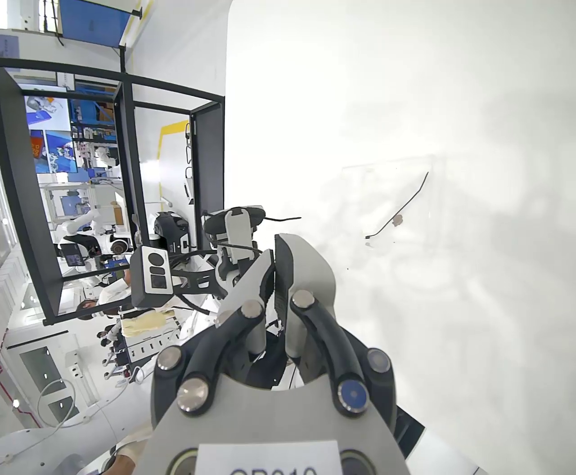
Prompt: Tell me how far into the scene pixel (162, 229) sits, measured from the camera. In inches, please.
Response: The depth is 99.2 in.

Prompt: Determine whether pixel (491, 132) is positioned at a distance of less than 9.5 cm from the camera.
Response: no

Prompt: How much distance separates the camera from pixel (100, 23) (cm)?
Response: Maybe 299.5 cm.

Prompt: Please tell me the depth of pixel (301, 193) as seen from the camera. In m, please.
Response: That's 0.362 m.

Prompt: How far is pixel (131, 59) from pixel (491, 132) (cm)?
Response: They're about 542.9 cm apart.

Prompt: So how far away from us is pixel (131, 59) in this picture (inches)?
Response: Roughly 144.8 in.

